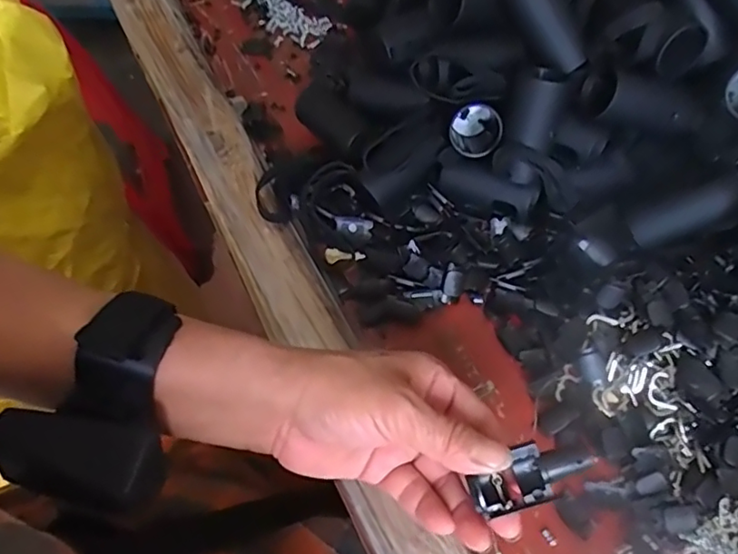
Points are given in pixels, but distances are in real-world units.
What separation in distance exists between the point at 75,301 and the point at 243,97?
0.766 feet

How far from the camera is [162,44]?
0.46 meters

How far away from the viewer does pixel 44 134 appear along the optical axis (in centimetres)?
40.9

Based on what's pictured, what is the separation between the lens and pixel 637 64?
12.40 inches

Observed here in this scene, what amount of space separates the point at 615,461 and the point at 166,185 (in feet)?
3.97

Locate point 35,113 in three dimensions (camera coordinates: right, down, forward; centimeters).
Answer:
(-23.1, -11.4, 39.7)

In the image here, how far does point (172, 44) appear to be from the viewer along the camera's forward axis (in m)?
0.45

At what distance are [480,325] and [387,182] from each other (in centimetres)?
10.7

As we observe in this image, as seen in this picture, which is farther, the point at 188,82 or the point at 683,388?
the point at 188,82

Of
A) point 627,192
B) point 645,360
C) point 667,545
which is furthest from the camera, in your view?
point 627,192

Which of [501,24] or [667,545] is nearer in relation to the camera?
[667,545]

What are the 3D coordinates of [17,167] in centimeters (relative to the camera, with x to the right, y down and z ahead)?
(-23.9, -7.4, 39.0)

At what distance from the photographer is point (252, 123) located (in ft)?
1.37

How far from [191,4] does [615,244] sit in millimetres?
393

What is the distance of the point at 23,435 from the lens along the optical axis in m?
0.23

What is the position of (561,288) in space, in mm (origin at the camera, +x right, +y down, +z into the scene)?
(117, 7, 346)

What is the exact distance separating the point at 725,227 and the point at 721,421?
0.11 m

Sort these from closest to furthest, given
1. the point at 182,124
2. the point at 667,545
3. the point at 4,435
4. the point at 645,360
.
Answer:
the point at 4,435 < the point at 667,545 < the point at 645,360 < the point at 182,124

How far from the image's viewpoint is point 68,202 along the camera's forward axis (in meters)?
0.45

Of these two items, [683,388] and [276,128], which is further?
[276,128]

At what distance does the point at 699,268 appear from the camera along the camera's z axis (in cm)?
33.8

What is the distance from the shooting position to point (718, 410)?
0.989 ft

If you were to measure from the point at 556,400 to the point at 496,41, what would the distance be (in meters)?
0.22
